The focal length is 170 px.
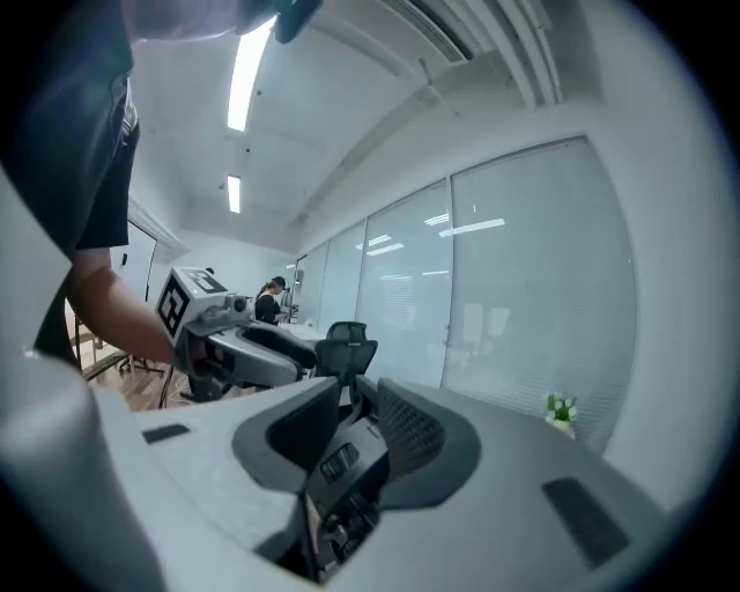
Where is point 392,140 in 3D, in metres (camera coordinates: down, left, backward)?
(-2.054, -0.341, -1.872)

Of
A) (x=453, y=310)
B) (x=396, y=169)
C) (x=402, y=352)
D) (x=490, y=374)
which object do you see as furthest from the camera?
(x=396, y=169)

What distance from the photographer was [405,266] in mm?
1556

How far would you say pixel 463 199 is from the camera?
1.148 m

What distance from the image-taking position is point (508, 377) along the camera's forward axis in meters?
0.805

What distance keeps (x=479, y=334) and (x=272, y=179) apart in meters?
3.838

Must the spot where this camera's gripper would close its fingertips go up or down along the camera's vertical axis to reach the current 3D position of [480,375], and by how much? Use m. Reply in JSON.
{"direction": "down", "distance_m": 0.462}

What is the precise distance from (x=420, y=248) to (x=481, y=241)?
520 millimetres

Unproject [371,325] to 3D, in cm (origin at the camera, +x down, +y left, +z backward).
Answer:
(32.9, -5.0, -182.1)

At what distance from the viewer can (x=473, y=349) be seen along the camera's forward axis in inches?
39.61

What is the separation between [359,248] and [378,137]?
1.654 meters

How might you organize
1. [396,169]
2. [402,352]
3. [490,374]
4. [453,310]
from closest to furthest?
[490,374] → [453,310] → [402,352] → [396,169]

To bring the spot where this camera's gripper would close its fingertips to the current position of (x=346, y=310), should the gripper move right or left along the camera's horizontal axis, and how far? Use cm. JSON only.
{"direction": "left", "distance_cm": 26.3}

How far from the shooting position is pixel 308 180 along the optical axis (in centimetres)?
279.8

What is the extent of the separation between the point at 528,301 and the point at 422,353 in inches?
32.42

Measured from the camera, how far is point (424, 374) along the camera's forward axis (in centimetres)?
125.1

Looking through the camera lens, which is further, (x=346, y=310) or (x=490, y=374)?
(x=346, y=310)

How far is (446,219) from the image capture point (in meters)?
1.257

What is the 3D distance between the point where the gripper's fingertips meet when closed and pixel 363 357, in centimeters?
125.2

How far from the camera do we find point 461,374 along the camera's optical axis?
1.036m

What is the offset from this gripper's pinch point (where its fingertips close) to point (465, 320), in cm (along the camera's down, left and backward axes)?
(12.5, -66.9, -97.1)

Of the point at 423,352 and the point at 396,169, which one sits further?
the point at 396,169

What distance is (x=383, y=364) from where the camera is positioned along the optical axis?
1615 millimetres

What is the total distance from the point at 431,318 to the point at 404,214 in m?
1.051

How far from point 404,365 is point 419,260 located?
0.912 m

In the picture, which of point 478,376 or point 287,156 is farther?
point 287,156

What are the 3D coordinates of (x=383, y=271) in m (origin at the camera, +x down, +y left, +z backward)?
(-0.240, -0.168, -1.780)
